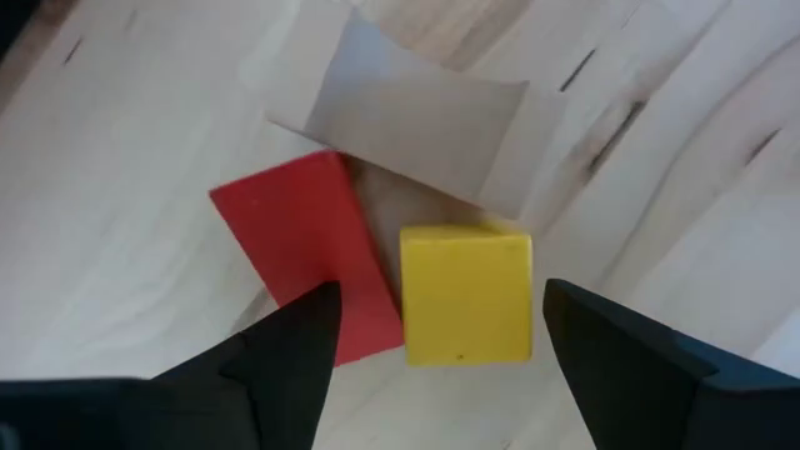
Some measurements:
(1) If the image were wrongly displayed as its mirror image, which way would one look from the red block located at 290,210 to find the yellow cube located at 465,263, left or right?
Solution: left
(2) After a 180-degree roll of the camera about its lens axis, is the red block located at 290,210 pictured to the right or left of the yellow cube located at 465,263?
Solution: right
